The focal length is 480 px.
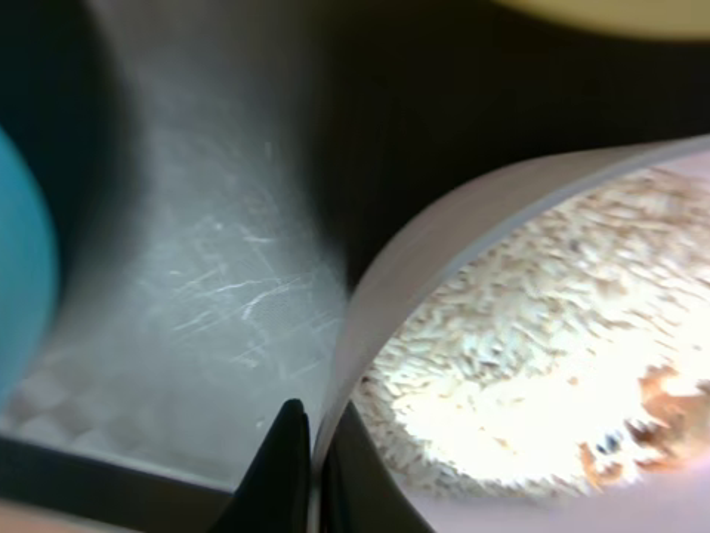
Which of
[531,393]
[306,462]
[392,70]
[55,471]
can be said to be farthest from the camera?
[55,471]

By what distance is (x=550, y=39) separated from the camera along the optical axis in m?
0.107

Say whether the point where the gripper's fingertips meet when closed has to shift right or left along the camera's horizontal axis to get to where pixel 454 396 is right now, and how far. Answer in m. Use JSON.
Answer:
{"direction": "right", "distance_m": 0.035}

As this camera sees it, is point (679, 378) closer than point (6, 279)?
No

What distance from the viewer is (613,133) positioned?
116 millimetres

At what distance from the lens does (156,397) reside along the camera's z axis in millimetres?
141

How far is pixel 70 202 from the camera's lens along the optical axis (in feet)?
0.384

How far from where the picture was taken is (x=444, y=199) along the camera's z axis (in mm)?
118

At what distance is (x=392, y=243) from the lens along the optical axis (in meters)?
0.119

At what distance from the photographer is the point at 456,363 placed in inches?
4.93

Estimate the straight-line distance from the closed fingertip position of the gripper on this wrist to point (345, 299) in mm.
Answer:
44

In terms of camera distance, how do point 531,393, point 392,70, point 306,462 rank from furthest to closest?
point 531,393
point 392,70
point 306,462

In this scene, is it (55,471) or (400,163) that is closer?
(400,163)

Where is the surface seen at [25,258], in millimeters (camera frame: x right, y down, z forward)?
(-71, -2, 96)

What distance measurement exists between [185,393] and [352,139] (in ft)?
0.291

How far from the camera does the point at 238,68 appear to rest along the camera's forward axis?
4.21 inches

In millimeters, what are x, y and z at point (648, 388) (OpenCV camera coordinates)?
(76, 32, 132)

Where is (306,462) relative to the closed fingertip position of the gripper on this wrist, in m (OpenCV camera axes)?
(0.002, -0.005, -0.023)

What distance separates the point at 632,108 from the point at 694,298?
0.047 m

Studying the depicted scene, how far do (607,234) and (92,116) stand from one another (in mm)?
124

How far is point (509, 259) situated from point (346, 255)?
0.129 feet

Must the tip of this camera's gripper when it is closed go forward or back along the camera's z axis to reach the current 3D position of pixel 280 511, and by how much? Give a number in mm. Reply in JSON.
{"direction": "back", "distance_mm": 36}

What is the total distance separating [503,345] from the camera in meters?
0.124

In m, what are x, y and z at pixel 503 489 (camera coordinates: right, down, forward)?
(0.041, 0.061, 0.136)

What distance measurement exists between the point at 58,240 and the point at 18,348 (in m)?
0.038

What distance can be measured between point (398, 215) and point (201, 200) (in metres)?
0.050

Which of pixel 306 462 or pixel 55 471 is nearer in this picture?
pixel 306 462
